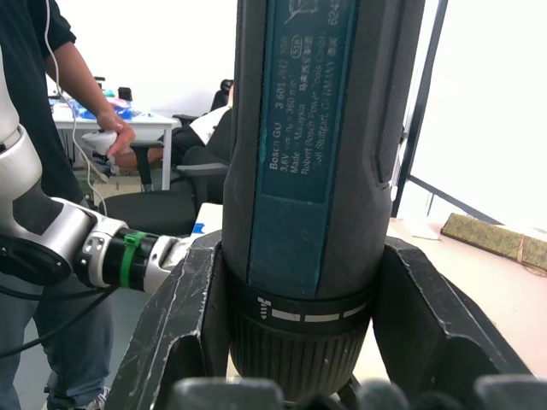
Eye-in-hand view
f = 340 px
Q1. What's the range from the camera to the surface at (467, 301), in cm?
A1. 6.3 cm

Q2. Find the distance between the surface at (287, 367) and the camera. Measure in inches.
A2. 3.1 in

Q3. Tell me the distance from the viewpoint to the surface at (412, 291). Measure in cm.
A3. 6.6 cm

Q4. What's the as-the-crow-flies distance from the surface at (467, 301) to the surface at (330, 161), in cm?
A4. 3.7 cm

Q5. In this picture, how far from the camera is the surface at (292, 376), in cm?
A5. 8.0 cm

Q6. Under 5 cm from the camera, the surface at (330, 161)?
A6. no

